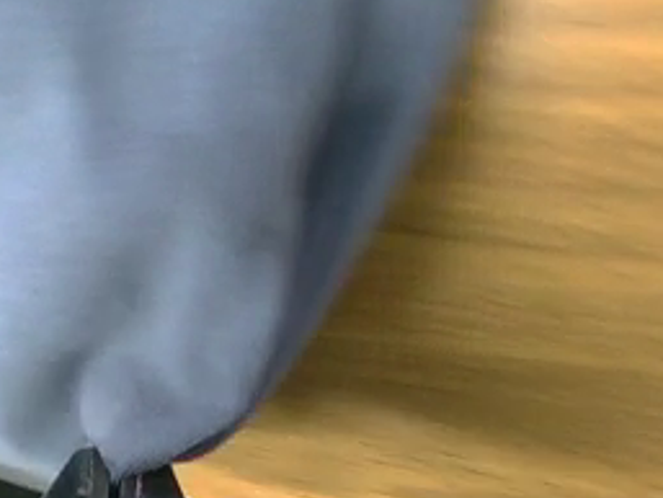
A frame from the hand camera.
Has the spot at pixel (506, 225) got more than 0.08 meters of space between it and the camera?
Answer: yes
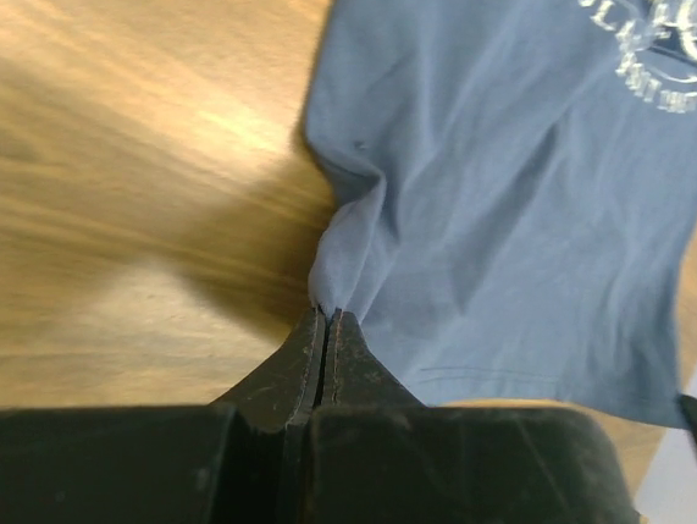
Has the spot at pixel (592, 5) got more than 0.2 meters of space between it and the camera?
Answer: yes
